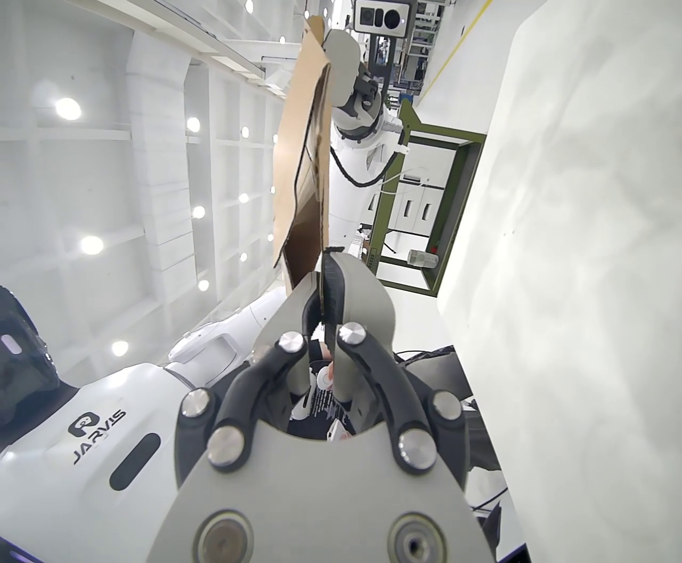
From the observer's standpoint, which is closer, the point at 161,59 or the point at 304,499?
the point at 304,499

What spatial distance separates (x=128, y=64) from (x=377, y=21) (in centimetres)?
488.5

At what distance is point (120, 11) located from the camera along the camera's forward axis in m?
3.036

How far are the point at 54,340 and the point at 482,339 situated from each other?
4.586 m

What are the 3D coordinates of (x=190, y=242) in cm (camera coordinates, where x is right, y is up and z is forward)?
(-246.2, 55.0, 465.5)

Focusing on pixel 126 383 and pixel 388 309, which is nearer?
pixel 388 309

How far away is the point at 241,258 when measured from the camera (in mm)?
5983

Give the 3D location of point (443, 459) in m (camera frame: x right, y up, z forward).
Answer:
(0.029, -0.046, 0.060)

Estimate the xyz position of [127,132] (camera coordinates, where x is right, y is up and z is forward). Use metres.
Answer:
(-2.852, 2.024, 3.572)

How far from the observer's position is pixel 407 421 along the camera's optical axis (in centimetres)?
6.3

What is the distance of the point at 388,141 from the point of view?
0.373m

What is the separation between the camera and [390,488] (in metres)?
0.053

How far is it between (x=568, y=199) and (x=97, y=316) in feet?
15.881

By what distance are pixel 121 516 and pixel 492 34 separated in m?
3.601

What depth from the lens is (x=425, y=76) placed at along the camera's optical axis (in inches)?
201.62

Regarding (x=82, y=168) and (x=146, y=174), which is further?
(x=146, y=174)

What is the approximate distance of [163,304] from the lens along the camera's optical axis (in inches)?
170.73

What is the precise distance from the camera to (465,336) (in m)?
0.477

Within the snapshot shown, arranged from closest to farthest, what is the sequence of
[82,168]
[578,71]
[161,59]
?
[578,71] → [82,168] → [161,59]

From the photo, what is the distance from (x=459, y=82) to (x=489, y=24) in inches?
33.26

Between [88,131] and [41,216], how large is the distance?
1.230 m

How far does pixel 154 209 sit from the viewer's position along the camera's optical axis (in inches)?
157.03

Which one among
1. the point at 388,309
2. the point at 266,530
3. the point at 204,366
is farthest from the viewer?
the point at 204,366
